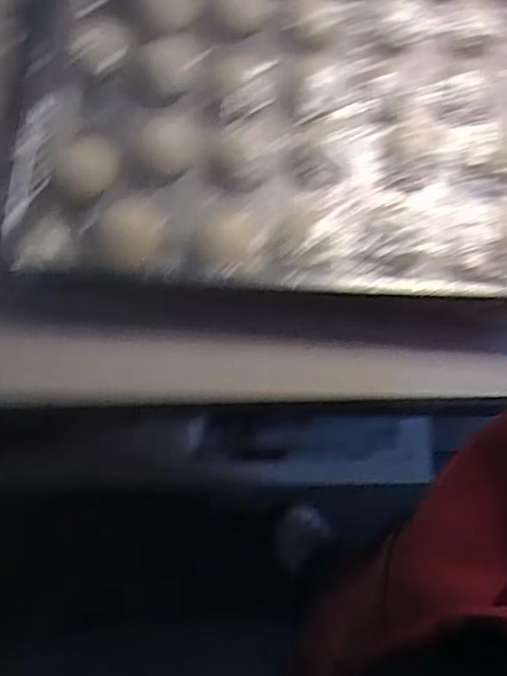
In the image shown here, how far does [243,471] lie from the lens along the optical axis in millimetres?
1241

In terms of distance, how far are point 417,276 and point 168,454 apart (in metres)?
0.73

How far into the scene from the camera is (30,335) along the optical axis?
25.83 inches

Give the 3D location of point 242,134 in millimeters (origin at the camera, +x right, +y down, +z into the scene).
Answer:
(-11, -206, 698)

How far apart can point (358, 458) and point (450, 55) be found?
73.2 cm

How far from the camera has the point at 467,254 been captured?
25.20 inches

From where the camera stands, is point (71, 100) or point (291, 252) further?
point (71, 100)

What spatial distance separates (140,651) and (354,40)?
1.10 m

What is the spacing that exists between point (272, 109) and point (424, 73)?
0.544ft

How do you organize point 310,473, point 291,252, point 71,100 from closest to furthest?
point 291,252, point 71,100, point 310,473

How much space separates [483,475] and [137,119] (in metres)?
0.56

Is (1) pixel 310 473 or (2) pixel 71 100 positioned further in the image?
(1) pixel 310 473

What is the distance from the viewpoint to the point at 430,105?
70.6 centimetres

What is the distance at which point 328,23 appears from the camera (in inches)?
29.46

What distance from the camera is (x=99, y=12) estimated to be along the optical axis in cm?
75.6

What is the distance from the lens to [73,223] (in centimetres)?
66.1

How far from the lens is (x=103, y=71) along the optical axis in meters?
0.74

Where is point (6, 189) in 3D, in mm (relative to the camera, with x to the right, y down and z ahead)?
(-239, -144, 671)

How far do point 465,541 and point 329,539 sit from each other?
1100 mm

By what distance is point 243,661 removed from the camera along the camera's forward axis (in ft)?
4.16

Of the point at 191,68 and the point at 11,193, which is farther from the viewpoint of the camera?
the point at 191,68

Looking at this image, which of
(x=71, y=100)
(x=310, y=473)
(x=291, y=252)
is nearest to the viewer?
(x=291, y=252)

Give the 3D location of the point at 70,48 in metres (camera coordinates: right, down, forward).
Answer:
(-0.194, -0.306, 0.736)
